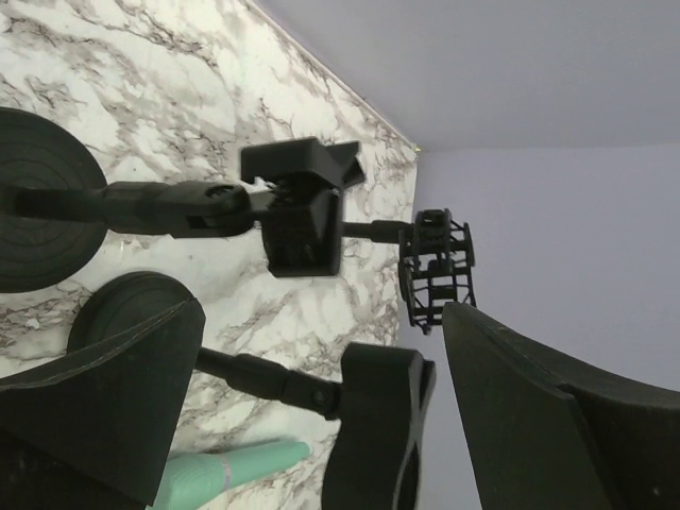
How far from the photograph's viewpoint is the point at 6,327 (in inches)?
10.07

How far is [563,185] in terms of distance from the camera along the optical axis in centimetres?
73.5

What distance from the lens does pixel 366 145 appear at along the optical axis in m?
0.639

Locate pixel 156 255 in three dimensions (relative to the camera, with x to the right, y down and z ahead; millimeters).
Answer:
(-154, -4, 342)

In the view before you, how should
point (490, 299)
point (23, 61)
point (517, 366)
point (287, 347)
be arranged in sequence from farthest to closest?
point (490, 299) > point (287, 347) > point (23, 61) > point (517, 366)

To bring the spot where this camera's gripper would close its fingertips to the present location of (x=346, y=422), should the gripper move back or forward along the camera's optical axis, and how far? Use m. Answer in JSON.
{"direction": "forward", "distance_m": 0.070}

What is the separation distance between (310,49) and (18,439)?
20.27 inches

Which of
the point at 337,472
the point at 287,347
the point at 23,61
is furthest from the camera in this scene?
the point at 287,347

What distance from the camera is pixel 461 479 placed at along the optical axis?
780mm

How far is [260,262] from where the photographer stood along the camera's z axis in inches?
17.89

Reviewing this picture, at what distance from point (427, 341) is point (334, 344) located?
0.933 feet

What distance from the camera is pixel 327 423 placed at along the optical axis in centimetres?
61.4

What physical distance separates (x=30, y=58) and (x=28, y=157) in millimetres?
65

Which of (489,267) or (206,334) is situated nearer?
(206,334)

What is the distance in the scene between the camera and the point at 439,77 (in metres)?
0.542

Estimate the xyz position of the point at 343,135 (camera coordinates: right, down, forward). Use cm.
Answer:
(0.1, -17.4, 58.0)

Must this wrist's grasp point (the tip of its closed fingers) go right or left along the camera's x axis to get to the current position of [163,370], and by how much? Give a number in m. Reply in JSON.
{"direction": "left", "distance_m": 0.044}

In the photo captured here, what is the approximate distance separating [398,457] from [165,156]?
287 mm

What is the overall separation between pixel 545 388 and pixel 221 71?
396 mm

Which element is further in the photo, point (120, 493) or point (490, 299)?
point (490, 299)

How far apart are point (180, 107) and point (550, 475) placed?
1.200ft

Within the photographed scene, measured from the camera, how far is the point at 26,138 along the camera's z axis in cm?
24.2

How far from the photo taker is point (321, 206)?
0.478 ft

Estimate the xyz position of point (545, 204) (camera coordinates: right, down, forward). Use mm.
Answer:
(366, -100, 747)

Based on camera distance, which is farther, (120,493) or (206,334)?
(206,334)

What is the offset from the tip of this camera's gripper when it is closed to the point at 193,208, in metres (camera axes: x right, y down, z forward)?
(-0.051, -0.038, 0.011)

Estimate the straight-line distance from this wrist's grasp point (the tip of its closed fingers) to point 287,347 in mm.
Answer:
379
